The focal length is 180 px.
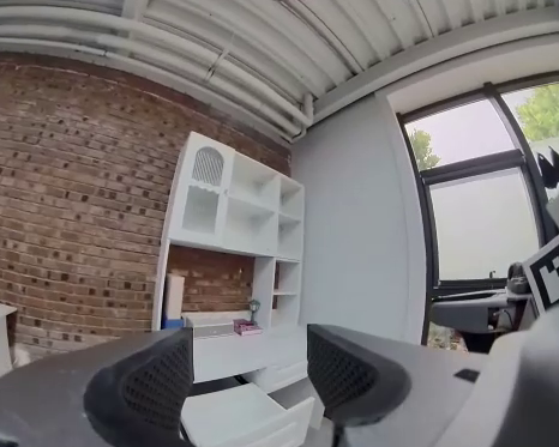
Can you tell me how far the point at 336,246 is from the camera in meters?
1.416

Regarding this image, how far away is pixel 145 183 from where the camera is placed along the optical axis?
3.211 feet

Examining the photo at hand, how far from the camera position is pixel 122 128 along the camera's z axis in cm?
89.0

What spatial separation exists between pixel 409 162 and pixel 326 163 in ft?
2.424

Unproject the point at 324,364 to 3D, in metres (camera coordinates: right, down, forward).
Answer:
(0.024, 0.068, 0.074)

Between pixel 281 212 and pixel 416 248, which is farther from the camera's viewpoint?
pixel 281 212

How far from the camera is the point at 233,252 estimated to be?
3.739ft

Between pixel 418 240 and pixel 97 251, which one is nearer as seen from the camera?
pixel 97 251

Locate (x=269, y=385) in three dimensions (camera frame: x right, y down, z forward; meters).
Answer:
(-0.020, 0.709, 0.625)

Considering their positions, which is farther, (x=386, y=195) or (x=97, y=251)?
(x=386, y=195)

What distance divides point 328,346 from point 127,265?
3.950 ft

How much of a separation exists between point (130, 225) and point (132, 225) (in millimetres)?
15

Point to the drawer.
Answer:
[239, 430]

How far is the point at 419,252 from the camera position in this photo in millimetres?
1006

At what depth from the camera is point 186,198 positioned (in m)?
0.867

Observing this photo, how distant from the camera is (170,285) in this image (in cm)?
70.4

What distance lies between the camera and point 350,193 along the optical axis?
145.2 cm

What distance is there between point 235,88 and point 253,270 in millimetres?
1543
